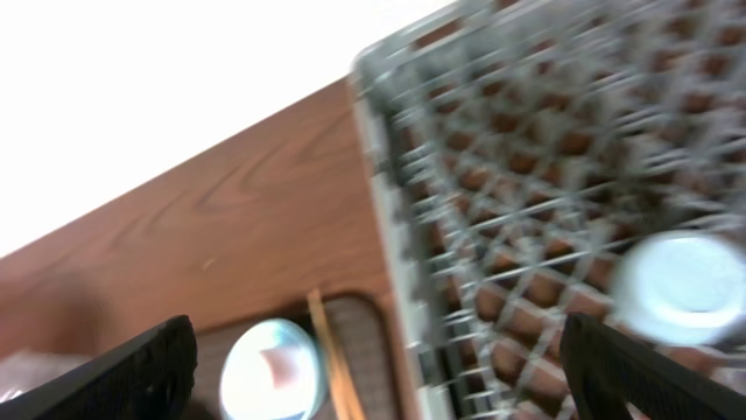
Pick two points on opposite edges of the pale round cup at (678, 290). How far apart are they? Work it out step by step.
Physical size ≈ 6.7 cm
Endpoints: (678, 231), (678, 344)
Apparent size = 344 - 231 = 113 px
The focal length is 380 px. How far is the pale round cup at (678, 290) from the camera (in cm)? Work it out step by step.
Distance from the camera = focal length * physical size / apparent size = 380 * 6.7 / 113 = 22.5 cm
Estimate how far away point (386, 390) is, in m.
0.391
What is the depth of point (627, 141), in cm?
35.7
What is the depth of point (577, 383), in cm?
8.8
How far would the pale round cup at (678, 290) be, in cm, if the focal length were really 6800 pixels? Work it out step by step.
Distance from the camera = focal length * physical size / apparent size = 6800 * 6.7 / 113 = 403.2 cm
